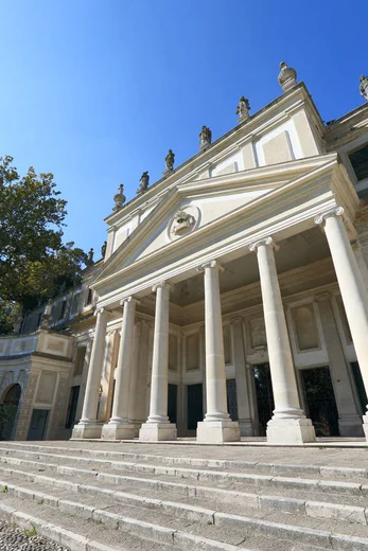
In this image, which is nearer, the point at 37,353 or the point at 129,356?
the point at 129,356

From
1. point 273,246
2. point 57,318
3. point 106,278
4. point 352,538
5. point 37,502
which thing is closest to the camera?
point 352,538

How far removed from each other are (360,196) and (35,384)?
2134 centimetres

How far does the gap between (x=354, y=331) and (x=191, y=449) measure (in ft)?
17.5

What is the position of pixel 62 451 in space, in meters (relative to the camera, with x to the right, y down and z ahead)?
(-3.78, 5.49, 9.48)

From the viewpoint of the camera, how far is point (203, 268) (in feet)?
40.9

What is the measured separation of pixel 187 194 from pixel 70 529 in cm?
1296

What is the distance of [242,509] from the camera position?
12.3ft

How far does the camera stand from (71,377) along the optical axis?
21.9m

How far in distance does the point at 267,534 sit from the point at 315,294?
13.1m

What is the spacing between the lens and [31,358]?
2020cm

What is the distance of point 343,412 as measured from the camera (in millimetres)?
12232

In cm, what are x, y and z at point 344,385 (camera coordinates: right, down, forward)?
(673, 461, 1258)

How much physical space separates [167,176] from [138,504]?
61.6 ft

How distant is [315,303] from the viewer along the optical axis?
14.6 metres

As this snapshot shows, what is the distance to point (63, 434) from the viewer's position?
66.4ft

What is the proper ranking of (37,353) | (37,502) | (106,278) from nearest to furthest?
(37,502)
(106,278)
(37,353)

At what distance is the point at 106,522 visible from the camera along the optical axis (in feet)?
12.6

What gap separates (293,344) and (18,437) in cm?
1697

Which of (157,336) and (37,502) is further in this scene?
(157,336)

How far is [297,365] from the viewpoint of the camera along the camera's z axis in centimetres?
1425

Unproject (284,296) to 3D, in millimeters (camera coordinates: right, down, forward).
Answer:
(5306, 1087, 15851)
